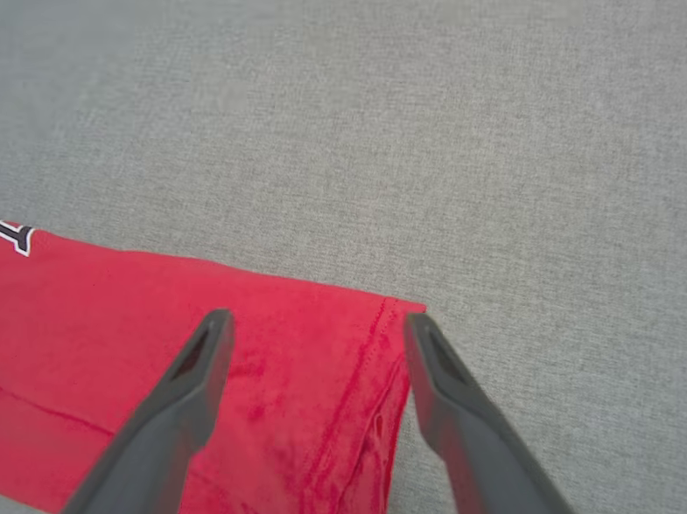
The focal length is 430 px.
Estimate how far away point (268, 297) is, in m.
0.206
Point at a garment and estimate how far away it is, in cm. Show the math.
Location: (1, 336)
Edges: (47, 510), (116, 251)
Apparent size = sqrt((116 - 47)**2 + (510 - 251)**2) = 268 px
Real size ~ 13.1 cm
Depth = focal length * real size / apparent size = 430 * 13.1 / 268 = 21.0 cm
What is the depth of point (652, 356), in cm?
17.2
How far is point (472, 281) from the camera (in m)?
0.193
